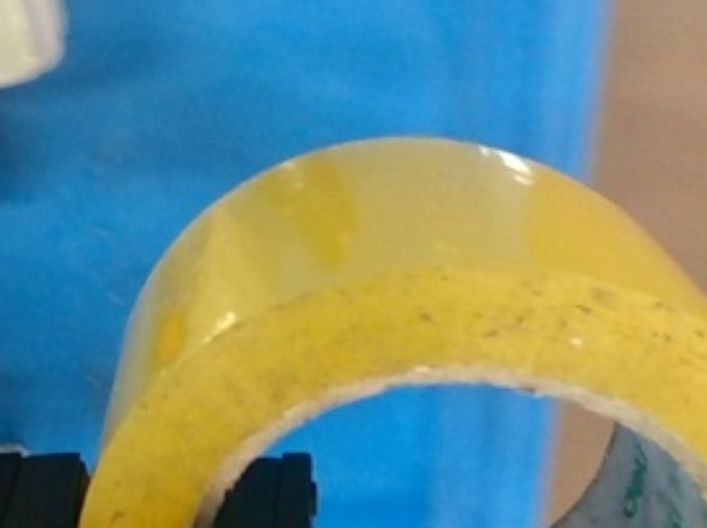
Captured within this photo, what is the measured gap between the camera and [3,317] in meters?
0.299

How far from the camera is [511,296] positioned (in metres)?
0.110

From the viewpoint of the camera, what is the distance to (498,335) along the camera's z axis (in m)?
0.112

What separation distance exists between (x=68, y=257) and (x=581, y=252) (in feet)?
0.683

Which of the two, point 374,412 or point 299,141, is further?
point 374,412

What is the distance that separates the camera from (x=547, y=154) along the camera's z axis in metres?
0.268

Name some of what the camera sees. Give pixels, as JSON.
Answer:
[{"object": "tape", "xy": [472, 397]}]

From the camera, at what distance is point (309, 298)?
4.28 inches

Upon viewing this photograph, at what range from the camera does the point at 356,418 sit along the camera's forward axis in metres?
0.330

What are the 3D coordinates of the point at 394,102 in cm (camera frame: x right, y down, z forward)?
(1.1, -4.6, 28.5)

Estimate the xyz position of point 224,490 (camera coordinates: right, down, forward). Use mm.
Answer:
(-15, 26, 118)

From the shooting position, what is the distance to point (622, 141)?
0.300 m

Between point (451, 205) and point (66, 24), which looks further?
point (66, 24)

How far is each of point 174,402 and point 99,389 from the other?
0.212m

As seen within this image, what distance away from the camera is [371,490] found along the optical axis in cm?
34.3

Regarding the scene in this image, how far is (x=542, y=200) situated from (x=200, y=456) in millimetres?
51

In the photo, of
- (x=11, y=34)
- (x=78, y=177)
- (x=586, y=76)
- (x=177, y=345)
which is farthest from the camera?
(x=78, y=177)

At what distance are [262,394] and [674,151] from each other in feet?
0.726
